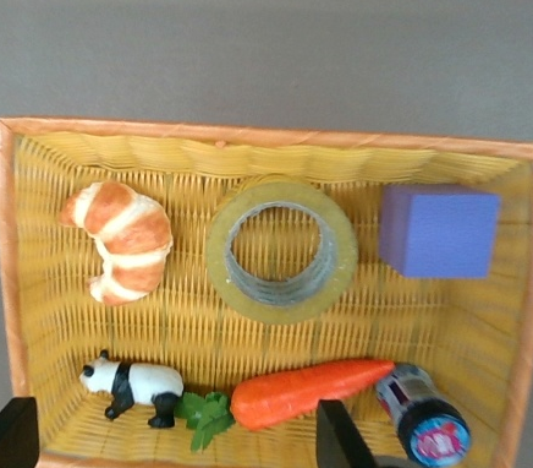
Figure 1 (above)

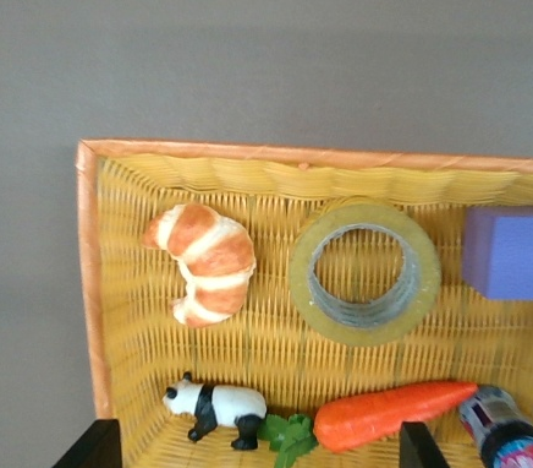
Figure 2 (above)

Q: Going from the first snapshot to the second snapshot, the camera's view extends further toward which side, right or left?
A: left
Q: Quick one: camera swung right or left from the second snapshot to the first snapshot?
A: right
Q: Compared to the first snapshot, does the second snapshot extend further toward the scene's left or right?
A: left
